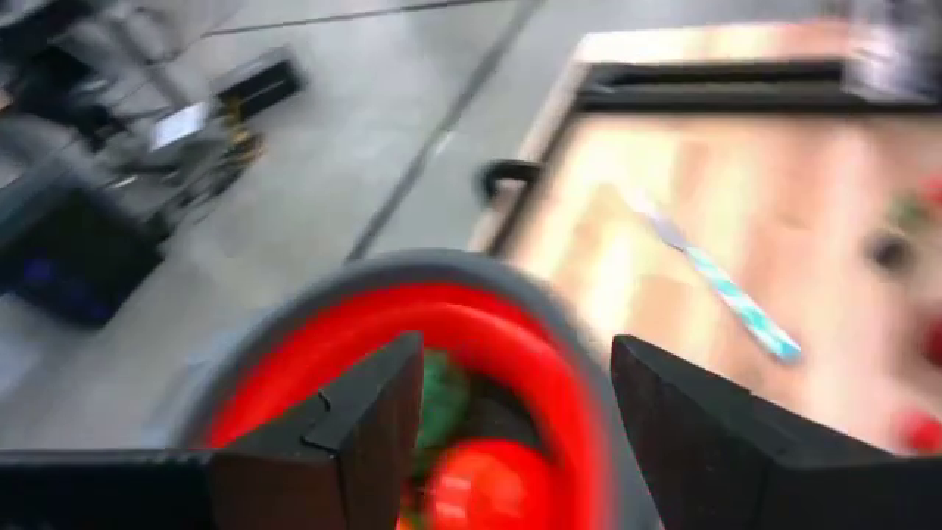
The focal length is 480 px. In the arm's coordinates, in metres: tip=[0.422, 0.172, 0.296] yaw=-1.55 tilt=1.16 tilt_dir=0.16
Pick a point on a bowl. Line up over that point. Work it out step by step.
Bowl: at (486, 315)
Going straight down, the gripper lands at: (578, 486)
Error right in the picture: about -0.029 m
Error up in the picture: about 0.077 m
Picture right, in the arm's axes = (cos(yaw), sin(yaw)) = (cos(-1.55), sin(-1.55)) = (0.021, -1.000)
Picture up, in the arm's axes = (-sin(yaw), cos(yaw)) = (1.000, 0.021)
Move = error right * picture right + error up * picture up = -0.029 * (0.021, -1.000) + 0.077 * (1.000, 0.021) = (0.076, 0.031) m
Goal = tip + move = (0.422, 0.172) + (0.076, 0.031) = (0.498, 0.203) m
Length of the move = sqrt(0.076^2 + 0.031^2) = 0.082 m
Lined up before the move (within 0.02 m)? 0.082 >= 0.02, so no
